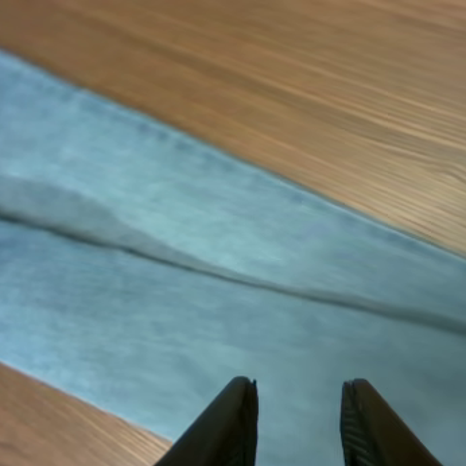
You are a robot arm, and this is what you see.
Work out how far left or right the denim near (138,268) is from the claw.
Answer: 5.3 inches left
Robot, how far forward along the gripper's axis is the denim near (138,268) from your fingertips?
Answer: Roughly 9.8 inches
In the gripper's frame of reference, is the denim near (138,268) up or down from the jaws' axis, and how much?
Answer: 4.0 inches down
